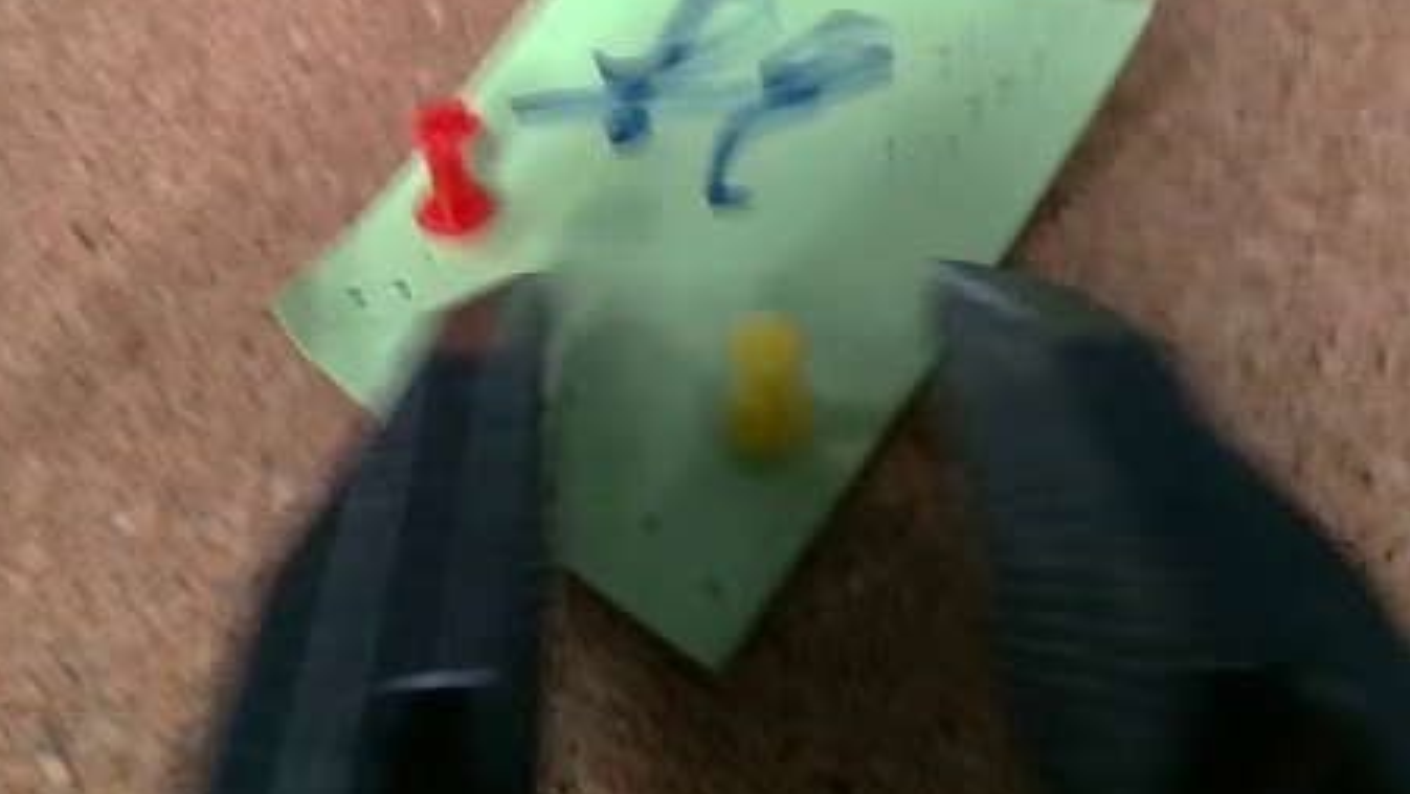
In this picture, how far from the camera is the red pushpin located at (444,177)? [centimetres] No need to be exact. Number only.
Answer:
11
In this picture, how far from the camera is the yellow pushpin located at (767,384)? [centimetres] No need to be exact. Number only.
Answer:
10
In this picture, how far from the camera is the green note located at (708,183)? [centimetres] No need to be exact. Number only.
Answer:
11
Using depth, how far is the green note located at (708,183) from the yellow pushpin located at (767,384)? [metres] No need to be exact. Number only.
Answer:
0.02
